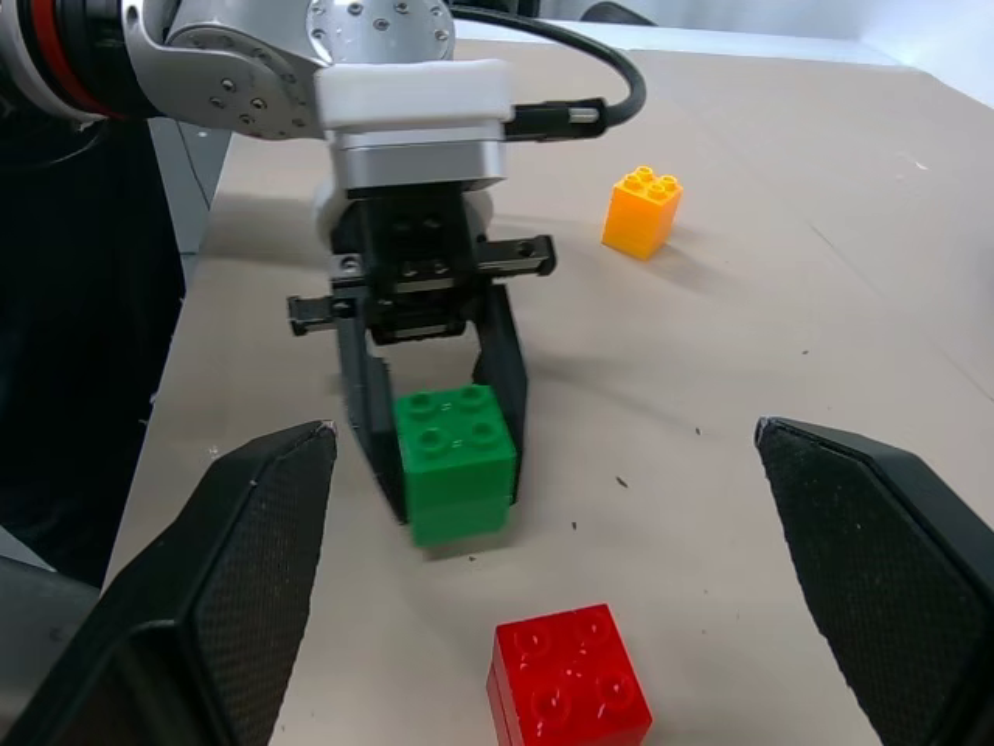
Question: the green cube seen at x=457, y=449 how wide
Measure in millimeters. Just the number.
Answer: 32

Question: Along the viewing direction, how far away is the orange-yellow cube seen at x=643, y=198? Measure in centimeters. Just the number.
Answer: 32.4

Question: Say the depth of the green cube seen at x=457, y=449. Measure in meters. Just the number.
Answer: 0.173

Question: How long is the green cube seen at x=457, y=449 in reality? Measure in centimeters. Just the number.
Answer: 4.6

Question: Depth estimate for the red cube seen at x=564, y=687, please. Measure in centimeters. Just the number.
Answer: 14.1

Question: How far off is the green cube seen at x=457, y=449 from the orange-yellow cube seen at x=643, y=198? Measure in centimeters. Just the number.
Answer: 20.9

